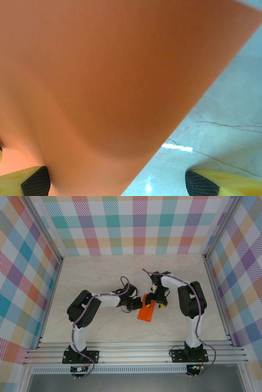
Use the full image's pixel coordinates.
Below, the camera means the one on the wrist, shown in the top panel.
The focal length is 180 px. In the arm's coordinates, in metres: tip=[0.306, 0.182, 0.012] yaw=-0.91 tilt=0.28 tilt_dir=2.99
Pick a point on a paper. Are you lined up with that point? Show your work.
Paper: pixel (101, 76)
Where the gripper would land: (119, 174)
Gap right in the picture ≈ -0.006 m
Gap up in the picture ≈ 0.056 m
Picture right, in the arm's axes = (cos(yaw), sin(yaw)) = (cos(-0.91), sin(-0.91)) = (0.614, -0.790)
Picture up, in the arm's axes = (-sin(yaw), cos(yaw)) = (0.790, 0.614)
Move = gap right × picture right + gap up × picture up = -0.006 × (0.614, -0.790) + 0.056 × (0.790, 0.614) = (0.041, 0.039) m
New position = tip + move = (0.306, 0.182) + (0.041, 0.039) = (0.347, 0.221) m
Distance to move = √(0.041² + 0.039²) = 0.057 m
Lined up (within 0.02 m)? 0.057 ≥ 0.02, so no
